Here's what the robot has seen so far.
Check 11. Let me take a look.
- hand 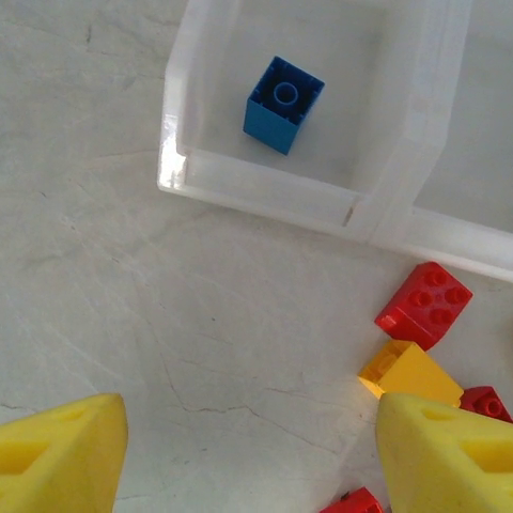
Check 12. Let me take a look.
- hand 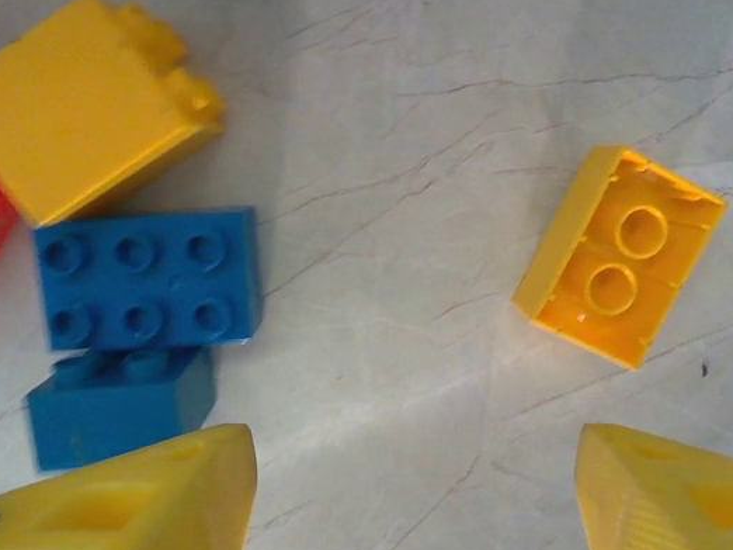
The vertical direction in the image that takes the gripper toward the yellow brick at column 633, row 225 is up.
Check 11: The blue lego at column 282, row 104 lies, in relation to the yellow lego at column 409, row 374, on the left side of it in the image.
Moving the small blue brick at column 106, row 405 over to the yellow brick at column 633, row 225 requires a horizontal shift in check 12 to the right.
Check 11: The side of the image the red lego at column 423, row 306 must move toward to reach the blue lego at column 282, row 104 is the left.
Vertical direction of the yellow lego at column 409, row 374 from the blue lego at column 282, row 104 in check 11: down
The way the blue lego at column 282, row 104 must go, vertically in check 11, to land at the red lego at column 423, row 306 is down.
